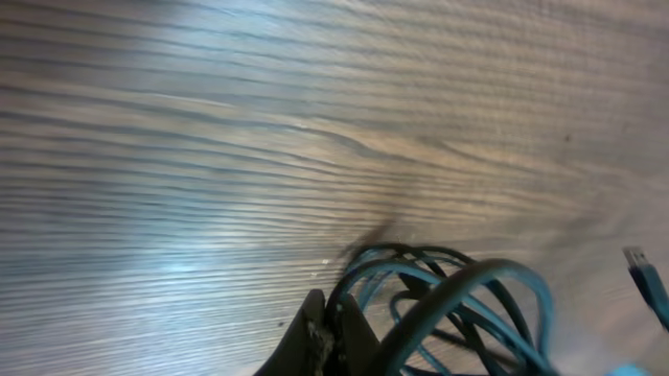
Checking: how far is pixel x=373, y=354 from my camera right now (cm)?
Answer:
The camera sees pixel x=373, y=354 at a depth of 6.0 cm.
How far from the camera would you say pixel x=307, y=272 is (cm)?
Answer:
In camera coordinates, pixel x=307, y=272 has a depth of 20.4 cm.
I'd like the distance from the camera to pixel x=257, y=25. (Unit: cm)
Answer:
Relative to the camera, pixel x=257, y=25 sits at a depth of 13.3 cm.
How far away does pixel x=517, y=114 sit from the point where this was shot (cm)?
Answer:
Pixel x=517, y=114 has a depth from the camera of 22.0 cm.
